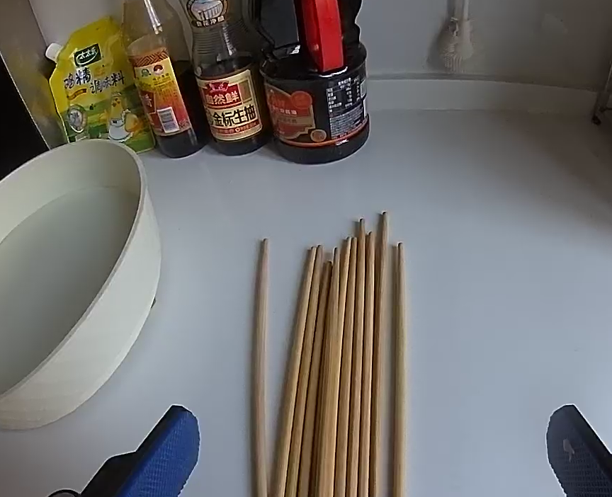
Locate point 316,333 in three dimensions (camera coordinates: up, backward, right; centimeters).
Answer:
(-6.0, -30.9, 0.7)

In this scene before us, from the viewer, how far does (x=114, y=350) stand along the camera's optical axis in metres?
0.293

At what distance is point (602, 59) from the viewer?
0.393m

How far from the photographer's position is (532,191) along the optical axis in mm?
377

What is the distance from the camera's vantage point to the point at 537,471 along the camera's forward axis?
0.220 m

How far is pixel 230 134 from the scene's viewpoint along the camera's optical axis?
44.3 centimetres

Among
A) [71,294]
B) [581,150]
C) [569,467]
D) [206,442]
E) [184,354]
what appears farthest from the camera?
[581,150]

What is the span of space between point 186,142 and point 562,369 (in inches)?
16.97

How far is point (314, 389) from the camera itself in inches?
11.04

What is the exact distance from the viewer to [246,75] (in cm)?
40.1

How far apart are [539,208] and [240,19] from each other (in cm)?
33.2

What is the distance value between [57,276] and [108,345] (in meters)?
0.133

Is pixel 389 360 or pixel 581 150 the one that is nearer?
pixel 389 360

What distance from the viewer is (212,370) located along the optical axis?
1.004 ft

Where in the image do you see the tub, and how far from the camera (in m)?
(116, 329), 0.286 m

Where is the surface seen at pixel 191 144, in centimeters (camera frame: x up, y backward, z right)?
(11.9, -47.8, -13.2)

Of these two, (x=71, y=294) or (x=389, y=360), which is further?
(x=71, y=294)

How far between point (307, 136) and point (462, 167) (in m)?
0.155
